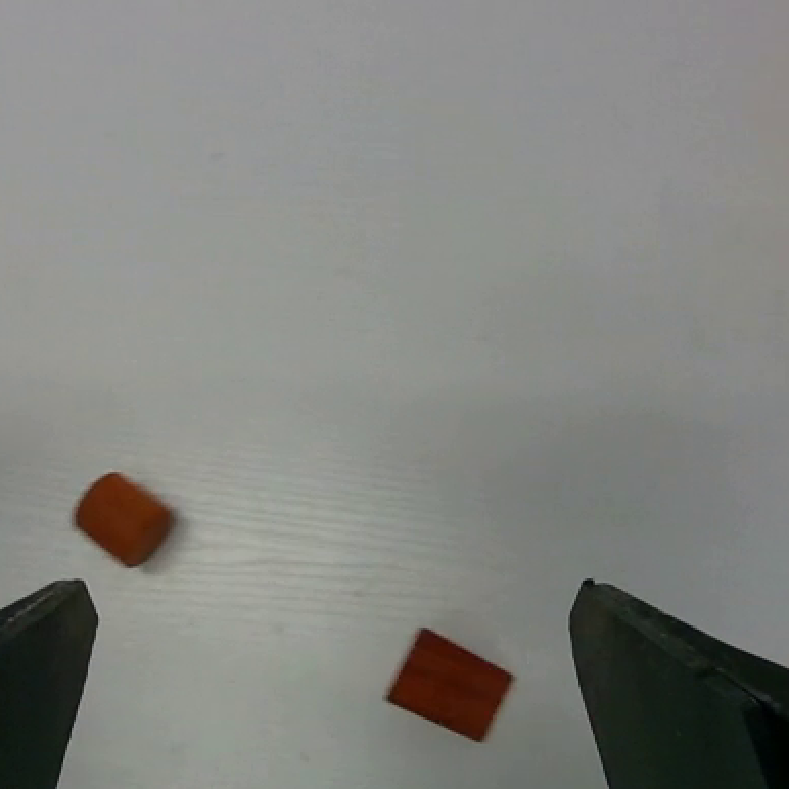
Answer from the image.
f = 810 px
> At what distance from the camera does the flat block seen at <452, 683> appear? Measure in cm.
29.7
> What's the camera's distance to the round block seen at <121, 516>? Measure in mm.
318
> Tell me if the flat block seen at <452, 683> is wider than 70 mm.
no
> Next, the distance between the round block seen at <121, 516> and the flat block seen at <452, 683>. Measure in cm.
14.3
